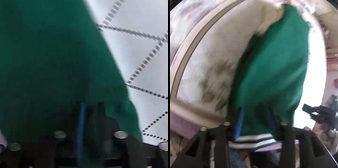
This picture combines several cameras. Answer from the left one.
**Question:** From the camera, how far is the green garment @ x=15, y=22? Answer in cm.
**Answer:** 10.2 cm.

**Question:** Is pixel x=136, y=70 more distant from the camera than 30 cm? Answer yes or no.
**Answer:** No.

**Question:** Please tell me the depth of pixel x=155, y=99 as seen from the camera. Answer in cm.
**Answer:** 12.7 cm.

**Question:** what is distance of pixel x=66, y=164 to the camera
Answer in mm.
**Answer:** 69 mm.

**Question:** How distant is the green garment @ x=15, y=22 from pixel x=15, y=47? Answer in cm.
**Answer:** 2.1 cm.

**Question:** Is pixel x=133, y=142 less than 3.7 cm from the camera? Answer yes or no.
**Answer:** No.

